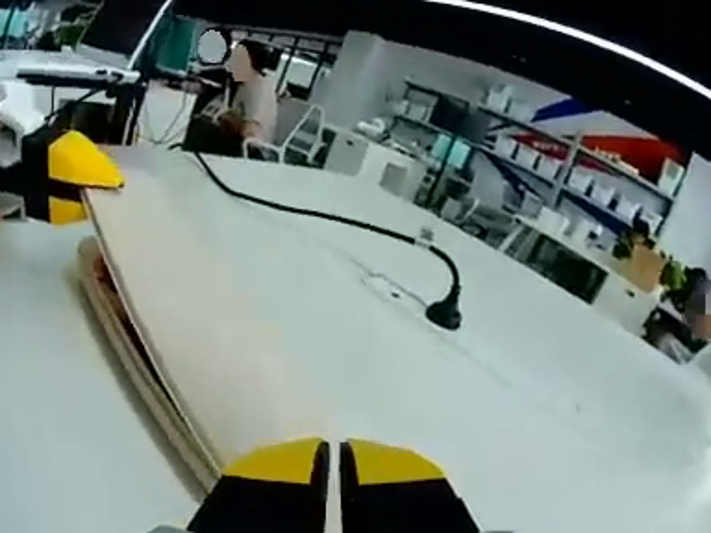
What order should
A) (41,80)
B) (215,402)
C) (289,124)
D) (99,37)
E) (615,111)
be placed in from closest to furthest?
(215,402)
(41,80)
(99,37)
(289,124)
(615,111)

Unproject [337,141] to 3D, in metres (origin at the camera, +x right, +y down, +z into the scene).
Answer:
(-0.148, -1.099, 3.315)

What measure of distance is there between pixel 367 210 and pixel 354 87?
484.2 centimetres

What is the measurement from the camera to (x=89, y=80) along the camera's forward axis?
39.9cm

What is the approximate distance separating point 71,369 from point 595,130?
17.294 ft

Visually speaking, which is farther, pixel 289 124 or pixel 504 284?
pixel 289 124

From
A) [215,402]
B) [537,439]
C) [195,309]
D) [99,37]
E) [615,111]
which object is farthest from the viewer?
[615,111]

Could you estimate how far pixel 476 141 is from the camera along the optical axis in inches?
141.29

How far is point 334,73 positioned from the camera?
5.03 m

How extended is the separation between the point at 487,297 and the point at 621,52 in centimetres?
349.1

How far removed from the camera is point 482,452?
21.9 cm

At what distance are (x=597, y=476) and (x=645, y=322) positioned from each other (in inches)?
101.63

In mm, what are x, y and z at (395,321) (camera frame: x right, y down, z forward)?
(36, 49, 349)

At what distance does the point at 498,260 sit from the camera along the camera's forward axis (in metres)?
0.80

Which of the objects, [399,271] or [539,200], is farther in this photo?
[539,200]

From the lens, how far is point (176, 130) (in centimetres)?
177.5

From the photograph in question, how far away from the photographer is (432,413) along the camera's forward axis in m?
0.24

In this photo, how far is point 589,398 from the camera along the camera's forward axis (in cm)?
34.3

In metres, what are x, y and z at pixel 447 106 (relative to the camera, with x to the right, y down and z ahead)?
(0.923, -1.584, 3.581)

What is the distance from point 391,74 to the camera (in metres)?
5.09

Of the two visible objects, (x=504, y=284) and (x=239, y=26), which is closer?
(x=504, y=284)

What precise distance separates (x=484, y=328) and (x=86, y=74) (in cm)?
60.1

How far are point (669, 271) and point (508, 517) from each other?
290.5cm
